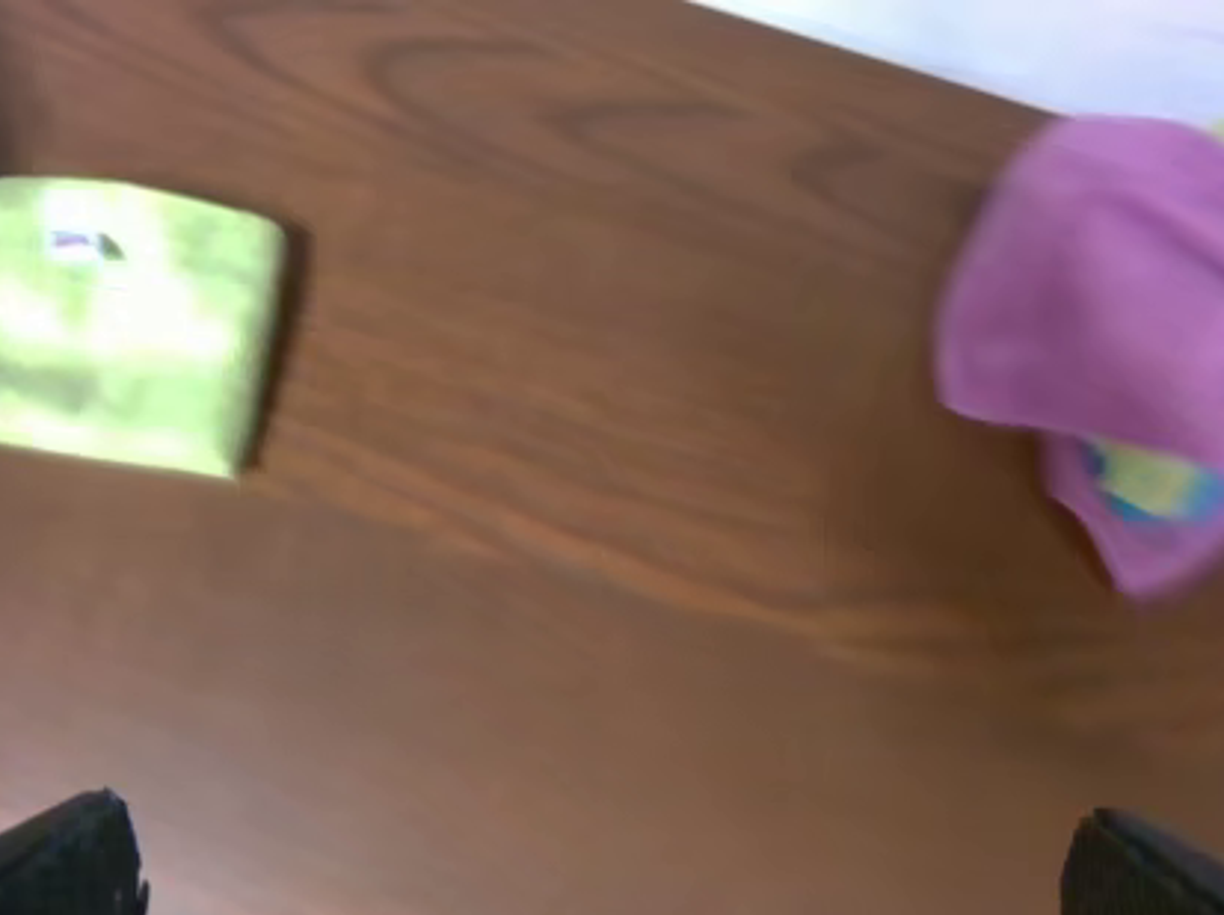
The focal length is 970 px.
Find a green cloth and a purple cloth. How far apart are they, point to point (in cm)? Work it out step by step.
Green cloth: at (99, 282), depth ≈ 43.0 cm
Purple cloth: at (1198, 315), depth ≈ 43.3 cm
Offset across the image ≈ 49.7 cm
Depth offset = 43.3 - 43.0 = 0.3 cm
Straight-line distance = sqrt(offset across the image^2 + depth offset^2) = sqrt(49.7^2 + 0.3^2) = 49.7 cm
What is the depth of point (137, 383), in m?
0.42
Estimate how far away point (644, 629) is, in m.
0.44
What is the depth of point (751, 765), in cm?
42.7
